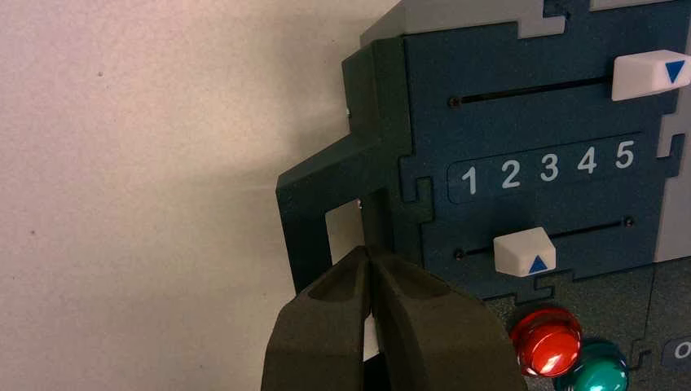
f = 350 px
Input: How far away does pixel 690,235 sit from the point where this was shot? Give it in cm. Return JSON.
Output: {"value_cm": 13.2}
